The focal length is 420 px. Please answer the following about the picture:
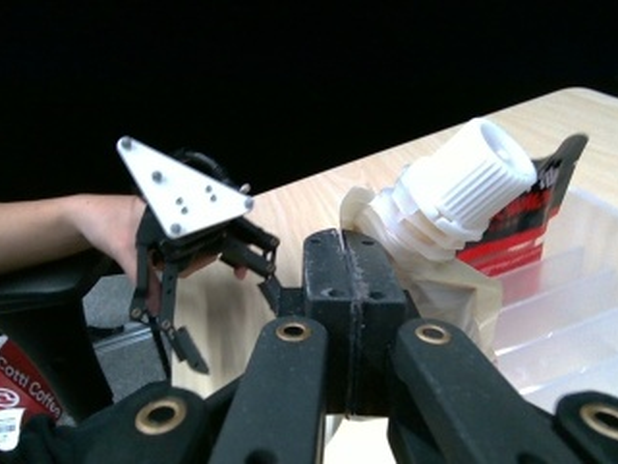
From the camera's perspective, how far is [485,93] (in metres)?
1.162

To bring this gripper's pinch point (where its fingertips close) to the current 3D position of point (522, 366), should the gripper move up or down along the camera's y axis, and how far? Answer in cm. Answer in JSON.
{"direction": "down", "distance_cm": 6.7}

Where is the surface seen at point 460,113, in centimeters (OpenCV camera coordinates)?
(42.2, -33.1, 117.9)

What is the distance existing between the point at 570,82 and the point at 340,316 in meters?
1.404

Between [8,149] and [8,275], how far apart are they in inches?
31.48

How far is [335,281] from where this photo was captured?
0.276ft

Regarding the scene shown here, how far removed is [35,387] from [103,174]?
62.9 cm

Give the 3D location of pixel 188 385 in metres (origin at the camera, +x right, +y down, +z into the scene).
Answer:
(-0.101, 0.128, 0.346)

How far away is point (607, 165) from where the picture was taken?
1.461 feet

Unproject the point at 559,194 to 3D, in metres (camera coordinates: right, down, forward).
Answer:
(0.159, -0.024, 0.270)

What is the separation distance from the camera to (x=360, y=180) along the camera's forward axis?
0.535 metres

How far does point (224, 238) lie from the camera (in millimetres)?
336

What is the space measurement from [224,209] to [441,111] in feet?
3.396

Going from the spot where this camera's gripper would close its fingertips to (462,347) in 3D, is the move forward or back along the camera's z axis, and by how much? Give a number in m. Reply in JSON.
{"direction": "back", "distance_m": 0.045}

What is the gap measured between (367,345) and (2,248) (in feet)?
1.393

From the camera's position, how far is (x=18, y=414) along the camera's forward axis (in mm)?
1092

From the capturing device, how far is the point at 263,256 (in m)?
0.347

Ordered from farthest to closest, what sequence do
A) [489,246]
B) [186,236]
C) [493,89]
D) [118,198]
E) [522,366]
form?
[493,89]
[118,198]
[186,236]
[489,246]
[522,366]

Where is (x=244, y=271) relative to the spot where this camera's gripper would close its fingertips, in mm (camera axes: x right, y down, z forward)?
(-61, 25, 242)

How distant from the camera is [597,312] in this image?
0.280 m

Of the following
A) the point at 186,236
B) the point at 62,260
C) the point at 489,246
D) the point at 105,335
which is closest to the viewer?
the point at 489,246

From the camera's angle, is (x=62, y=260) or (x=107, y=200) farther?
(x=62, y=260)

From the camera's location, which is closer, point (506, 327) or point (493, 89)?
point (506, 327)

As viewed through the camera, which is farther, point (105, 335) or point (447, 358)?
point (105, 335)

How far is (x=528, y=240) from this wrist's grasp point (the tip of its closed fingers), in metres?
0.211

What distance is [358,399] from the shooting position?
8.1 cm

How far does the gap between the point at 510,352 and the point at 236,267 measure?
211 mm
